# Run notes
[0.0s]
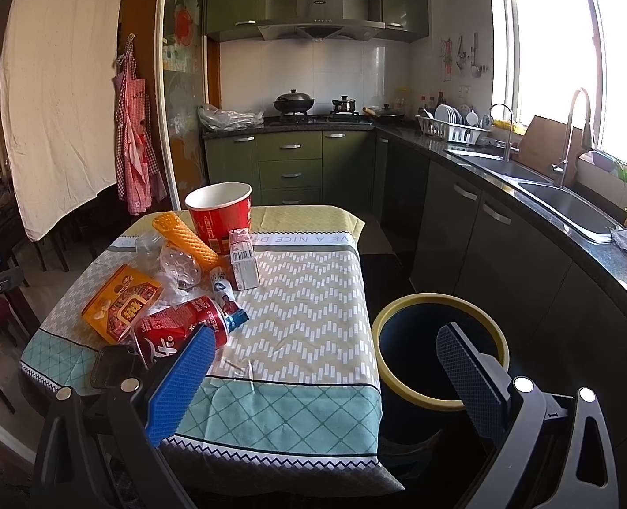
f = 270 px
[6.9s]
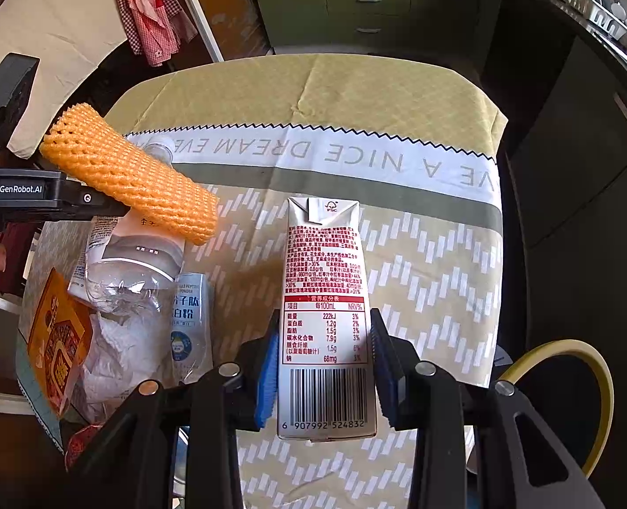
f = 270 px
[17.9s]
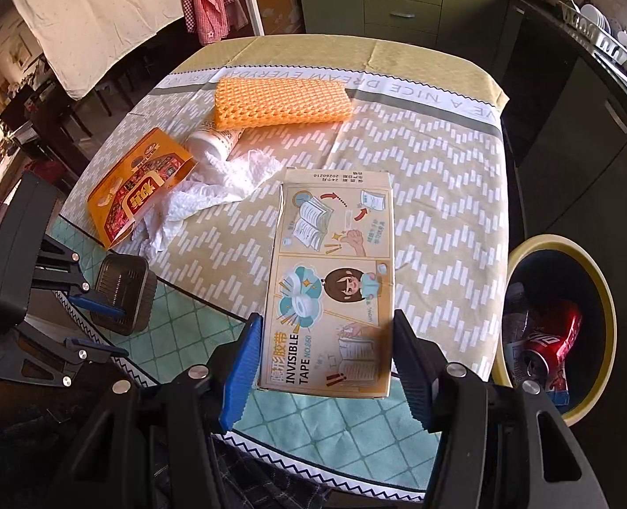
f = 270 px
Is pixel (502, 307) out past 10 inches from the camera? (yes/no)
No.
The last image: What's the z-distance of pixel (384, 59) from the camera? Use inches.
12.9
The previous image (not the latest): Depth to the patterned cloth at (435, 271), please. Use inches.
6.7
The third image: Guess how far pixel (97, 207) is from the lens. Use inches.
8.6
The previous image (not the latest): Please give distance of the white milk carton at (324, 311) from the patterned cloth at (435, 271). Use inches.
4.0
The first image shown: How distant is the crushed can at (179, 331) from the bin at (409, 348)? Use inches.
16.1
